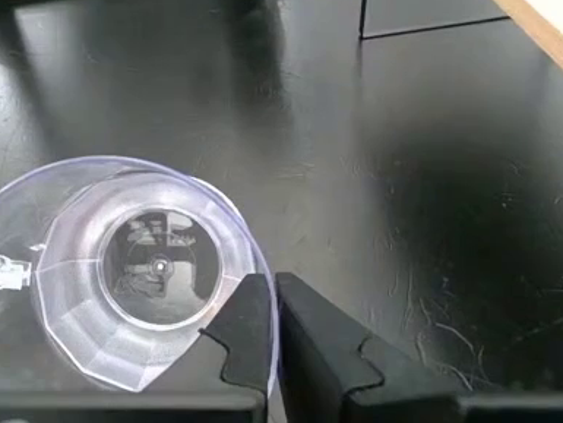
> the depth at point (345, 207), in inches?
It's about 14 in away.
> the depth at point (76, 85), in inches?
It's about 19 in away.
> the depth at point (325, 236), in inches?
It's about 13 in away.
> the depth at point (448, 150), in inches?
It's about 15 in away.
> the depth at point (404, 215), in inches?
It's about 13 in away.
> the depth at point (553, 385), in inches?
It's about 10 in away.
